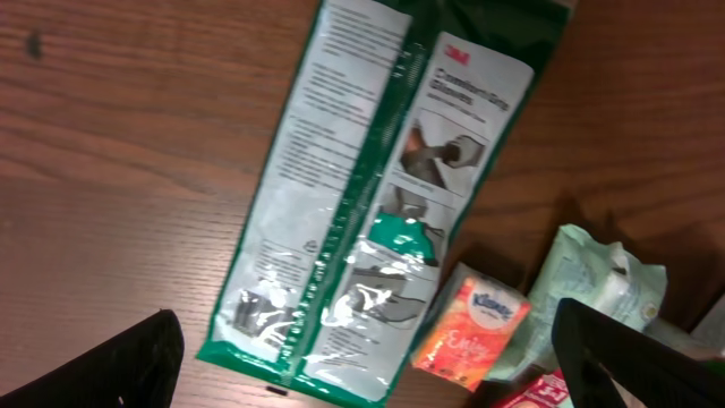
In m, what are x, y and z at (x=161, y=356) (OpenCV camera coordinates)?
(-0.046, 0.036, 0.085)

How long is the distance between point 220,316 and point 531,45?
0.866 feet

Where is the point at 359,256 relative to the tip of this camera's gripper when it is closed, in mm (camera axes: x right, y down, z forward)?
(1, 0, 141)

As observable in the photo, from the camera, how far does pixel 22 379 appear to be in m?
0.266

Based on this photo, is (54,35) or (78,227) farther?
(78,227)

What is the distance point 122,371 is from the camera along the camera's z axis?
0.072 metres

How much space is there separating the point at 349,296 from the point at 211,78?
16.4 centimetres

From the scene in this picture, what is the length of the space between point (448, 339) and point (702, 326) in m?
0.198

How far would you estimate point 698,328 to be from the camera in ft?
0.884

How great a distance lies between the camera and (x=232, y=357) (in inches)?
10.04

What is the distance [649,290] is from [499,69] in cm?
16.9

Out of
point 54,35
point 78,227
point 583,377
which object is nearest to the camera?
point 583,377

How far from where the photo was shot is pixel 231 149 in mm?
238

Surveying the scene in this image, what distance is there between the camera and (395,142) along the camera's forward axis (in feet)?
0.731

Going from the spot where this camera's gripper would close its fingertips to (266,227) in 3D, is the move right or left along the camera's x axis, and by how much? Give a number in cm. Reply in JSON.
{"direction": "left", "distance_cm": 5.9}

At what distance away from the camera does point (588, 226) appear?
25.7 cm

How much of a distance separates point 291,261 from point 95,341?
16.1 cm

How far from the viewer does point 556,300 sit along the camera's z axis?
23.6 centimetres

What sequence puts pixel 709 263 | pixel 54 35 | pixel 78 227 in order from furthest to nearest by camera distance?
1. pixel 709 263
2. pixel 78 227
3. pixel 54 35

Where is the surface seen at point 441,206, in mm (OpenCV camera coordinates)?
(51, 3, 228)

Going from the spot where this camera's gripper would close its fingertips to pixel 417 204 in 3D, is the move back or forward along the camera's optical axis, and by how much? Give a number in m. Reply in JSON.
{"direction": "forward", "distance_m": 0.132}

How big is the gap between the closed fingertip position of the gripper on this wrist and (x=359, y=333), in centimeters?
15.9

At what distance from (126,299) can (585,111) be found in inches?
13.32

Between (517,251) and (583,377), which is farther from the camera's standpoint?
(517,251)

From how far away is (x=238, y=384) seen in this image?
273 millimetres

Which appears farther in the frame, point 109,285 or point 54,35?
point 109,285

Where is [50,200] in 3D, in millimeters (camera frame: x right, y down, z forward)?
(-204, -2, 241)
